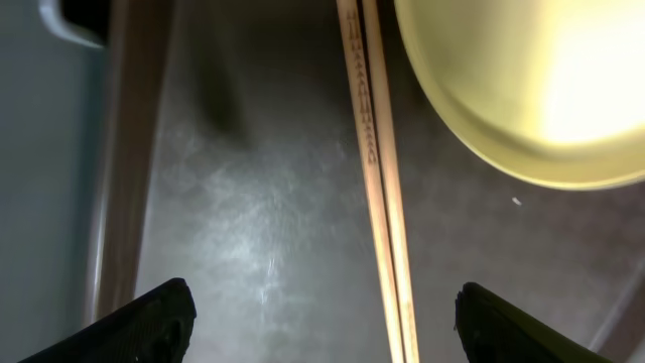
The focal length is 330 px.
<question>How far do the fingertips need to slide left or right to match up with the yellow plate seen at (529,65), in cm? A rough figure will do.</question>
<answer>9 centimeters right</answer>
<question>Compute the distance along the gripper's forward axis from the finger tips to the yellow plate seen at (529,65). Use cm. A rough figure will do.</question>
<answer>8 centimeters</answer>
